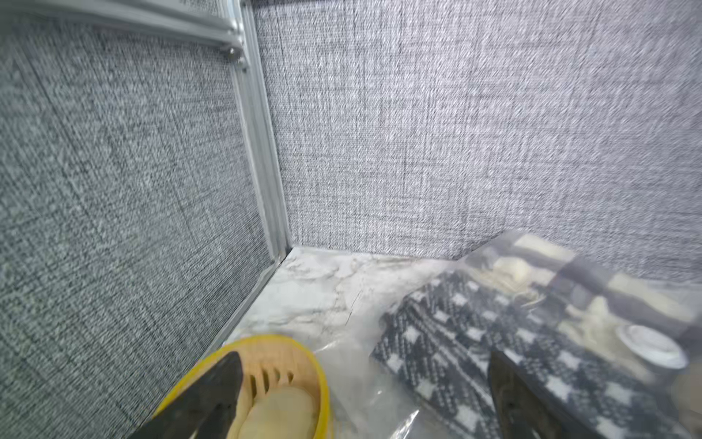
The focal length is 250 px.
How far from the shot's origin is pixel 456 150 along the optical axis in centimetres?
45.8

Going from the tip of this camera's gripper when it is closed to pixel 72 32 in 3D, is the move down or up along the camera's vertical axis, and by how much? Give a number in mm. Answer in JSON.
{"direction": "up", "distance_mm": 220}

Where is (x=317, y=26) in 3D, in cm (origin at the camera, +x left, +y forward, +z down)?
(6.5, 42.7, -31.6)

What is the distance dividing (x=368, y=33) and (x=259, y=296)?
0.47 metres

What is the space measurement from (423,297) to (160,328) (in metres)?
0.35

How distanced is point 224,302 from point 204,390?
0.42 m

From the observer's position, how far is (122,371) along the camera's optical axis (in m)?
0.29

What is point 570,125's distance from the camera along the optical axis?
40.7cm

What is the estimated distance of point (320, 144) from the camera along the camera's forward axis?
50.6 centimetres

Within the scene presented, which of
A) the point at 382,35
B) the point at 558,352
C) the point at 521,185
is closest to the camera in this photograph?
the point at 558,352

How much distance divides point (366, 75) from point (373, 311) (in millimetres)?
385

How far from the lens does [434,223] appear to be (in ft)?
1.71

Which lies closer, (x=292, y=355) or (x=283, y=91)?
(x=292, y=355)

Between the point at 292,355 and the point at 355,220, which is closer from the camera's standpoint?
the point at 292,355

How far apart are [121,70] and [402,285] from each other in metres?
0.47

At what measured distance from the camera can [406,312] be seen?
0.995ft

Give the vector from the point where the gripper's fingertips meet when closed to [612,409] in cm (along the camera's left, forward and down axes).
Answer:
(-23.2, 12.4, 10.8)

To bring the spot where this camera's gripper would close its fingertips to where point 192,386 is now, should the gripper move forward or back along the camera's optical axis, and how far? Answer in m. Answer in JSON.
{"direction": "back", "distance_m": 0.022}

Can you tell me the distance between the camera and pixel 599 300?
1.036 ft

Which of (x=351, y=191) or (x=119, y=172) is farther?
(x=351, y=191)

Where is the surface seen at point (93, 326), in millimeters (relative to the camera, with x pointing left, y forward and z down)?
(280, 262, 105)

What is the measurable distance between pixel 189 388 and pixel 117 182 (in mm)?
315

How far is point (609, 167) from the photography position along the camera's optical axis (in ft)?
1.39

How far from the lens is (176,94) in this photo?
0.34 meters

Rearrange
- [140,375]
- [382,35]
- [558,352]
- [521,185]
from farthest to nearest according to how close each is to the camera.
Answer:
1. [521,185]
2. [382,35]
3. [140,375]
4. [558,352]

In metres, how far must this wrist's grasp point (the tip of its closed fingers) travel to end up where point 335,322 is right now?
0.31

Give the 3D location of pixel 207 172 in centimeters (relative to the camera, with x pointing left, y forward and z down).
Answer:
(23.7, 39.5, -7.3)
